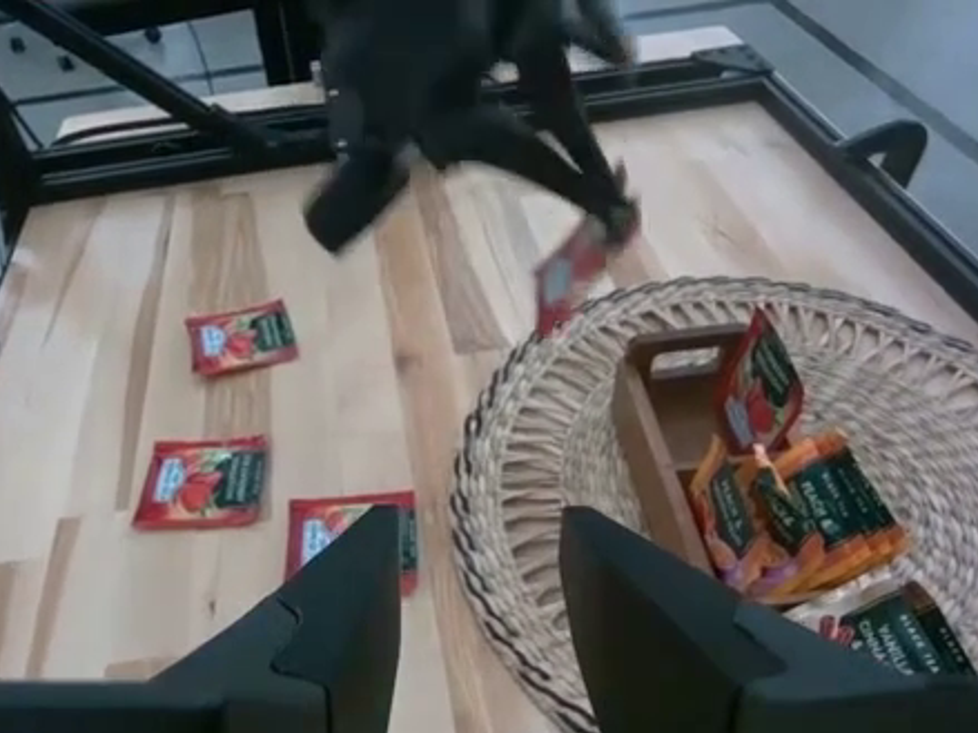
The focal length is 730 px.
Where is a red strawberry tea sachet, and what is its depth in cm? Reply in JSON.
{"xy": [203, 482], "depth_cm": 45.0}
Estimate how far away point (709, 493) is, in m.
0.34
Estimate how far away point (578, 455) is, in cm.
44.3
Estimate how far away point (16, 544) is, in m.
0.43
